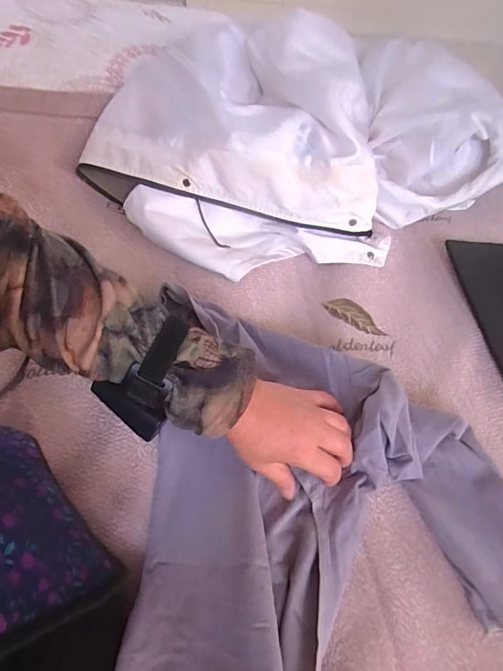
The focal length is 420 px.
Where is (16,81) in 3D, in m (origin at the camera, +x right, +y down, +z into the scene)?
(-0.311, -0.337, 0.564)

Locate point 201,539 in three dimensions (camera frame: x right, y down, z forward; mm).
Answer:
(-45, 181, 377)

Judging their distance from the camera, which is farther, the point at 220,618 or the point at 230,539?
the point at 230,539

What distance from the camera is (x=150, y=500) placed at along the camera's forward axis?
402 mm

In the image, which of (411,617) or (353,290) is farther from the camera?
(353,290)

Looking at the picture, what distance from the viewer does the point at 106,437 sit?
1.404 ft

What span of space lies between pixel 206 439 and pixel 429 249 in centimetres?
40.6

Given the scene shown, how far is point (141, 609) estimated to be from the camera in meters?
0.333

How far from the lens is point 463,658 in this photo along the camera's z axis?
0.342 meters

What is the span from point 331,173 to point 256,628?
0.470 m

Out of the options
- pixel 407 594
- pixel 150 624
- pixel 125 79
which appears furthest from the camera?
pixel 125 79

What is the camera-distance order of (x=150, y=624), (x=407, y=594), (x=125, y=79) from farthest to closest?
(x=125, y=79) > (x=407, y=594) > (x=150, y=624)

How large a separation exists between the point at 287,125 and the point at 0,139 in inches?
14.78

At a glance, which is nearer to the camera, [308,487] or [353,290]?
[308,487]

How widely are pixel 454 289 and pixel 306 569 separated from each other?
1.307 feet

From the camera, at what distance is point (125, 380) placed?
0.331 meters

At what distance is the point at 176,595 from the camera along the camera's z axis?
35.1 cm

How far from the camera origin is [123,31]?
609 mm

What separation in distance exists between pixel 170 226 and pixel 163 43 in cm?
27.7

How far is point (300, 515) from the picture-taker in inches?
15.34

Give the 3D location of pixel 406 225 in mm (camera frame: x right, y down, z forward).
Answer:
(218, -155, 588)

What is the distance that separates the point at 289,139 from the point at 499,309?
0.342 metres

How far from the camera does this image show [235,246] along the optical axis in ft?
1.800
